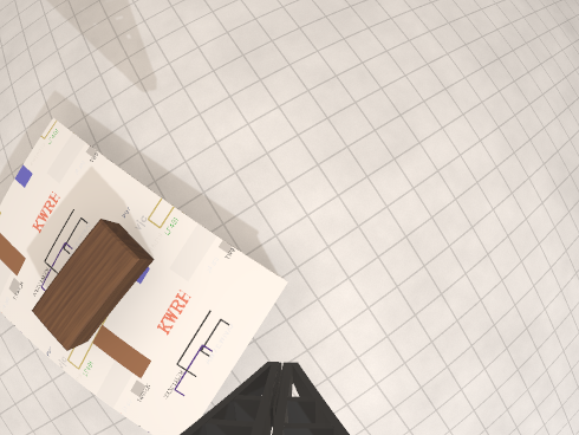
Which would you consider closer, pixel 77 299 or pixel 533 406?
pixel 77 299

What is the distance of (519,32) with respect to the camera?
294 millimetres

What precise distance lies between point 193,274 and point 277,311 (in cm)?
6.5

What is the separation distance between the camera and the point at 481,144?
0.899 feet

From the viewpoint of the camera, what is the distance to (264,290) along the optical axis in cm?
22.0

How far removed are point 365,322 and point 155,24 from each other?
28.4 centimetres

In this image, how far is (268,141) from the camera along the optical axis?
260 millimetres

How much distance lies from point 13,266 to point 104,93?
0.475 ft

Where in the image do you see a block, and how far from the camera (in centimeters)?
(91,284), 18.1 centimeters

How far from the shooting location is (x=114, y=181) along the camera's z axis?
0.219 meters

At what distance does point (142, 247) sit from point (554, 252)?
32.8cm

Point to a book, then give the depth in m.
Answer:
[160, 315], 0.213 m

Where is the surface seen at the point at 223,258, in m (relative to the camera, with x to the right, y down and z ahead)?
(-0.039, 0.024, 0.220)

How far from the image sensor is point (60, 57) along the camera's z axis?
255 mm

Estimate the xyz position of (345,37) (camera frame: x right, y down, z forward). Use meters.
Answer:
(0.044, -0.146, 0.275)

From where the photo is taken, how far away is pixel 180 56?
26.2cm

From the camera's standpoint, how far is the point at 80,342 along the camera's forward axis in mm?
191
